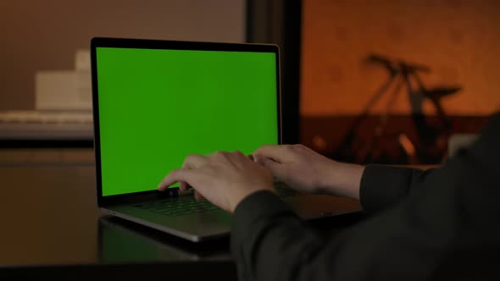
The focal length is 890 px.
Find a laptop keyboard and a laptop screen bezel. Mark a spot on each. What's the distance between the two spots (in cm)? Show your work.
Laptop keyboard: pixel (197, 206), depth ≈ 114.5 cm
Laptop screen bezel: pixel (160, 46), depth ≈ 122.7 cm
Difference across the image ≈ 22.3 cm
Depth difference = 122.7 − 114.5 = 8.2 cm
Straight-line distance = √(difference across the image² + depth difference²) = √(22.3² + 8.2²) = 23.8 cm
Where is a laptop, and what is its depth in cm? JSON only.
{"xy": [182, 123], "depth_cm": 125.1}
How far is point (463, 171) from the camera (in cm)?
83.1
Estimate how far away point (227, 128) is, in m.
1.310
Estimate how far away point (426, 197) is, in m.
0.848
